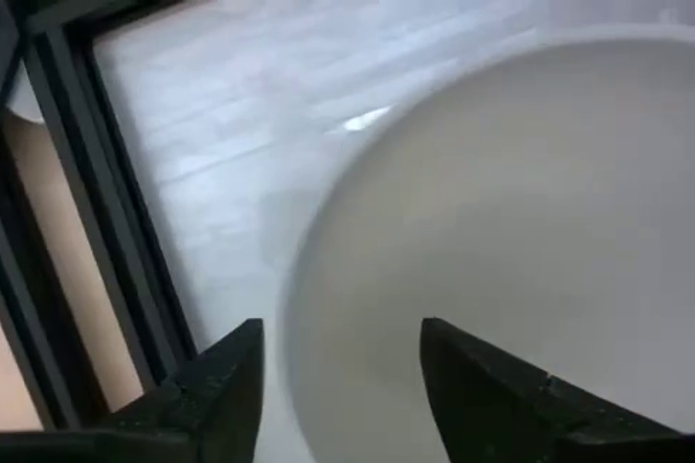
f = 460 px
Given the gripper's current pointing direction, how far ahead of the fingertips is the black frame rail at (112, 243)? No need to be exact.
Around 9 cm forward.
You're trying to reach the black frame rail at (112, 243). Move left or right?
Left.
